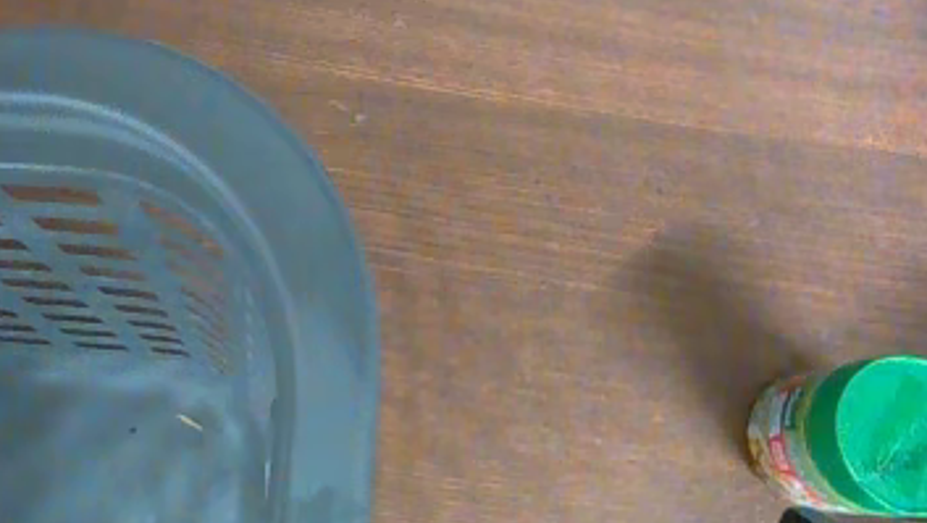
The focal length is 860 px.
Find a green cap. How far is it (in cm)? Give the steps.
Position in the image: (894, 419)
Edge pixels: (898, 358), (898, 513)
Size in the image = 513 - 358 = 155 px
Physical size: about 6.4 cm
Distance from the camera = focal length * physical size / size in the image = 860 * 6.4 / 155 = 35.5 cm
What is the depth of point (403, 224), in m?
0.465
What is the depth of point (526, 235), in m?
0.464
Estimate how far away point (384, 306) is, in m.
0.453
